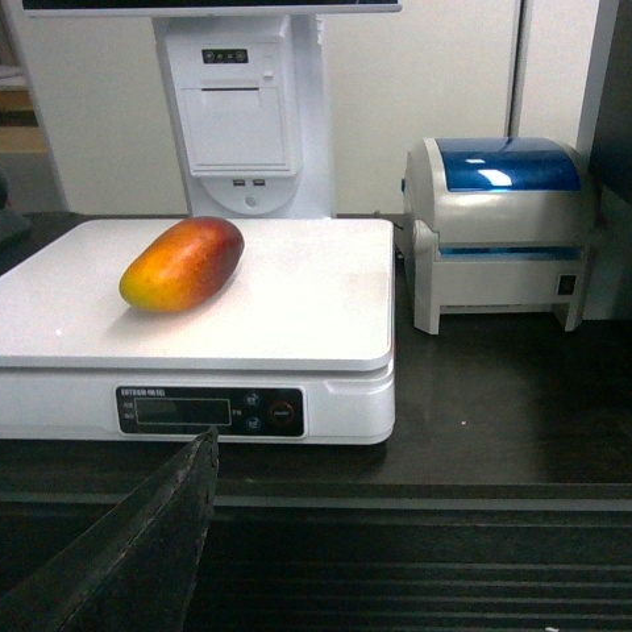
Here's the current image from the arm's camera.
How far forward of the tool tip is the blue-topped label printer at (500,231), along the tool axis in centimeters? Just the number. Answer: 39.5
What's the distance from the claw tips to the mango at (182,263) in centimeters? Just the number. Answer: 33.0
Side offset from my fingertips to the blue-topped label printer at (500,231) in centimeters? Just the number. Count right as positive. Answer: +9.7
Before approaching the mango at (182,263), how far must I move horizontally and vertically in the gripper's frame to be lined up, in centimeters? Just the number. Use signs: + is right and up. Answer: -15.6, -8.3
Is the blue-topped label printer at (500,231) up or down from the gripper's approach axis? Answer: down
